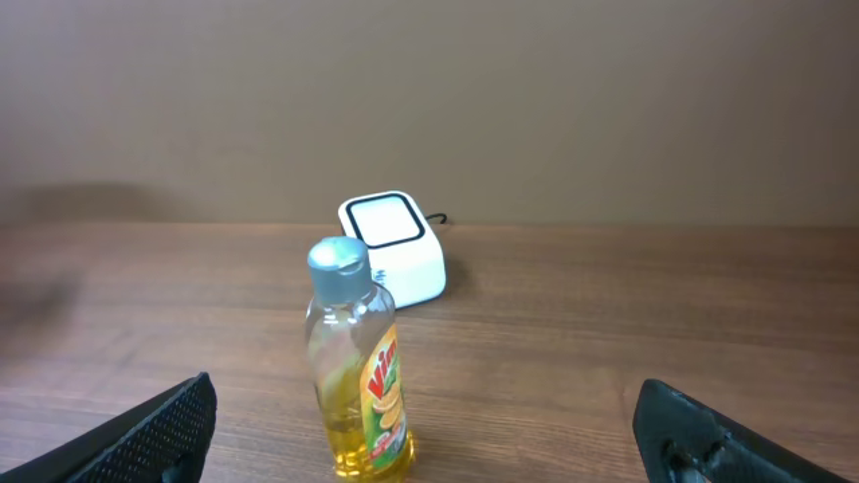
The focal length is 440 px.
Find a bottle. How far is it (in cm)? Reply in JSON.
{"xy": [350, 329], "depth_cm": 22.7}
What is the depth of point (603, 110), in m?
0.531
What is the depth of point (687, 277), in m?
0.470
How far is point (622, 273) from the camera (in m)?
0.489
